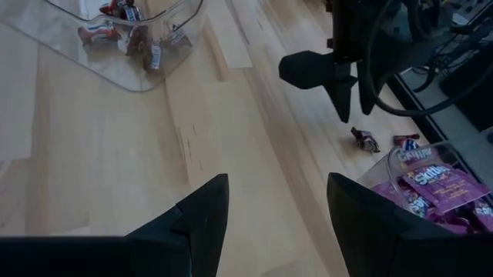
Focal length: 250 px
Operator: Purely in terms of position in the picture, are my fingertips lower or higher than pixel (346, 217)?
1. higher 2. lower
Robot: 1
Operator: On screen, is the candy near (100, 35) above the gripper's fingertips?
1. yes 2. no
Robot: 1
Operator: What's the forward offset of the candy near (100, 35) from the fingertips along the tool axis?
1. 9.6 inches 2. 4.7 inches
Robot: 1
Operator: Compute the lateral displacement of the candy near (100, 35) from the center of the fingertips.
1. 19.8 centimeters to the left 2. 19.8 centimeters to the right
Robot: 1
